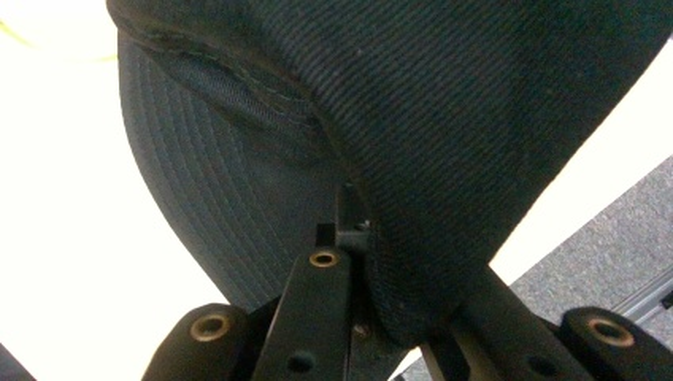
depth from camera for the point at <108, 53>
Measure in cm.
27.1 centimeters
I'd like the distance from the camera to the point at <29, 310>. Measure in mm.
278 millimeters
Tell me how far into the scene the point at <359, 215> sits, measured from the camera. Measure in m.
0.092 meters
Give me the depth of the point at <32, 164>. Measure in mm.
273 millimeters
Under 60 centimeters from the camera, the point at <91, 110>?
yep
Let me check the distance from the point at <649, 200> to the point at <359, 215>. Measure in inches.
50.4 inches
